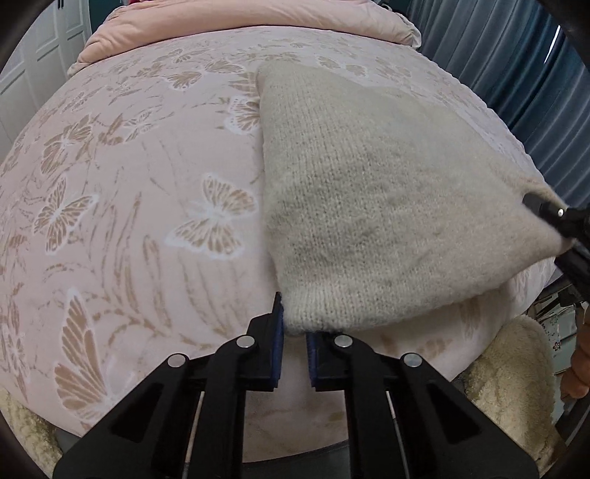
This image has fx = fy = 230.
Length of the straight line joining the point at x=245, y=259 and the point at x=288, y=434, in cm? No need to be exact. Approx. 12 cm.
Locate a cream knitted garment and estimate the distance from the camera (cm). x=375, y=199, 10 cm
